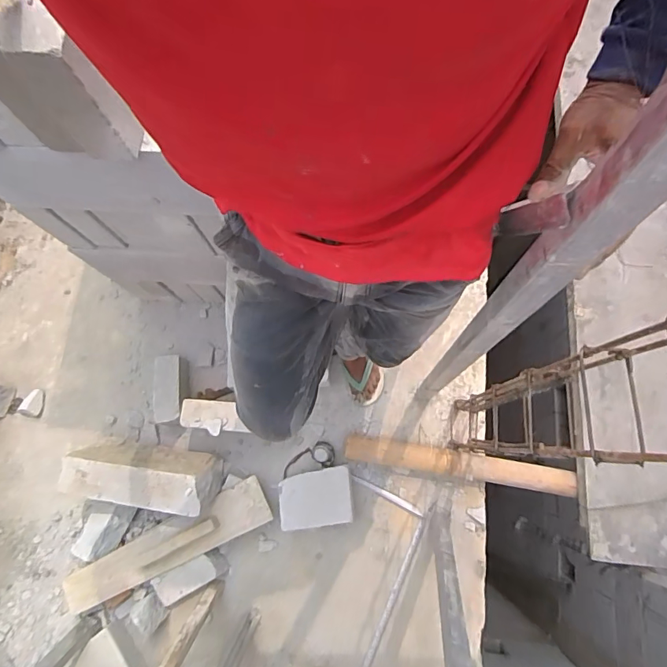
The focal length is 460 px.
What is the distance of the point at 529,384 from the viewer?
0.776m

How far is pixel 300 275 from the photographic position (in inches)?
22.12

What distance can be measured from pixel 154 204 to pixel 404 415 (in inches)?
33.66

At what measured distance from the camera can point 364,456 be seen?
4.046ft

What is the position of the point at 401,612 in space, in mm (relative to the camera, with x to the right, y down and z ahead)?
(177, 721, 1183)

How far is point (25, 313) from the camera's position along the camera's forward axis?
144.7 cm

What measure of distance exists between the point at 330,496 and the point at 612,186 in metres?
1.044

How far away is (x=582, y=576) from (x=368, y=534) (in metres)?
1.423

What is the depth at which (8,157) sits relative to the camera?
28.99 inches

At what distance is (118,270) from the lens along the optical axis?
1187 millimetres

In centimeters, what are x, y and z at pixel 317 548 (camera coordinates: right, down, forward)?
(-4.4, 57.8, 123.2)

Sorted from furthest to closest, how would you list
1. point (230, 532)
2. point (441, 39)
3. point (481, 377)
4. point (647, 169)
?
point (481, 377)
point (230, 532)
point (647, 169)
point (441, 39)

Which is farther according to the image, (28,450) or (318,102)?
(28,450)

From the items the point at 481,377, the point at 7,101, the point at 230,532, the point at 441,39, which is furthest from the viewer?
the point at 481,377

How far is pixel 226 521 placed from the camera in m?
1.182

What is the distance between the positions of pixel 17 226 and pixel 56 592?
44.88 inches

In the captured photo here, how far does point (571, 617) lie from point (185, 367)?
2094mm

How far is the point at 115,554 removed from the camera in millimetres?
1178

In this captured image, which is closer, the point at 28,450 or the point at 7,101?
the point at 7,101

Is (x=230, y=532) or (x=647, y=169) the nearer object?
(x=647, y=169)

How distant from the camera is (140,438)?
131.3cm

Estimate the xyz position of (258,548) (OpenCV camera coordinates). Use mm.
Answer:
(-204, 583, 1238)

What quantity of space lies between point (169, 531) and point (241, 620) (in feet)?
0.979
